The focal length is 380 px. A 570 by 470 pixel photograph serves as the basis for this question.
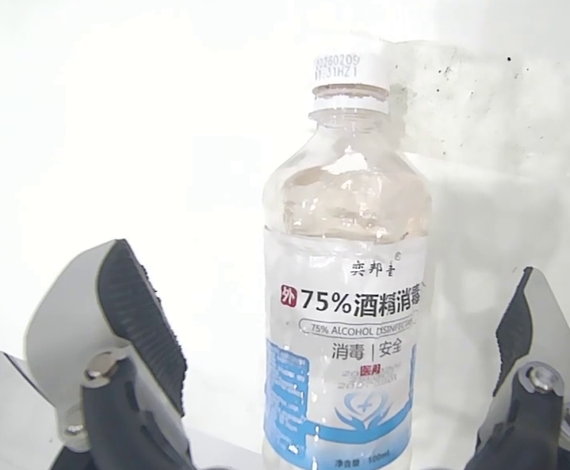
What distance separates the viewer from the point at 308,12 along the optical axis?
0.574 ft

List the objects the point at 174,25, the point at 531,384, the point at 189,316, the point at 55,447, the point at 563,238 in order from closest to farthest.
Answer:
1. the point at 531,384
2. the point at 563,238
3. the point at 174,25
4. the point at 189,316
5. the point at 55,447

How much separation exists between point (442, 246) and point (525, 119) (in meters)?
0.064

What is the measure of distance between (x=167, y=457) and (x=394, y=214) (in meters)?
0.096

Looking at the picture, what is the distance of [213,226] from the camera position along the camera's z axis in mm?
210

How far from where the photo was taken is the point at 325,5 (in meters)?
0.172

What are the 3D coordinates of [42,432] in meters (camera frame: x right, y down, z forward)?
(-0.774, 0.627, 1.226)

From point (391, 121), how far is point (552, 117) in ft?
0.222

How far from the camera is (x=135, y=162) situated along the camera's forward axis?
0.725 ft

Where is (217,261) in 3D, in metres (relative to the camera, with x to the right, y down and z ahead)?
(-0.037, 0.015, 0.213)

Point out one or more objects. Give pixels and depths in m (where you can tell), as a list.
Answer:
- white worktop [154,29]: 0.203 m
- clear plastic bottle [345,307]

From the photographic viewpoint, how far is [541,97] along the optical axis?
0.146 metres

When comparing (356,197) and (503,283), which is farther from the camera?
(503,283)

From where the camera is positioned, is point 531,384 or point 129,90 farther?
point 129,90

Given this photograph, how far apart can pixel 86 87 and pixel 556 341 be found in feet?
0.823

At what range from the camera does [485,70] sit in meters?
0.153

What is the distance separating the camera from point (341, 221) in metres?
0.128

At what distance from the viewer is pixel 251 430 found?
22.7cm
